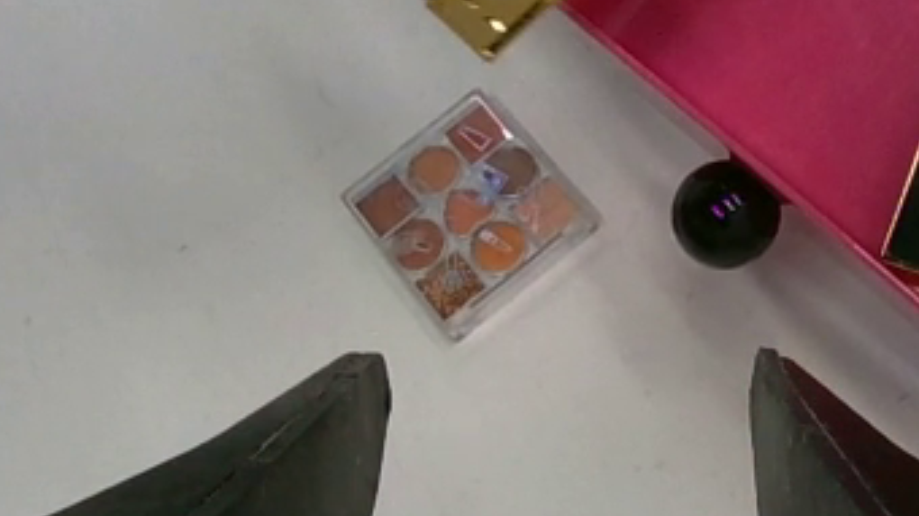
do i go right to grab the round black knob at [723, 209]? Yep
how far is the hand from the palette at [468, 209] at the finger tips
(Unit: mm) 238 mm
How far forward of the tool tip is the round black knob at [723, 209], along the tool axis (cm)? 11.5 cm
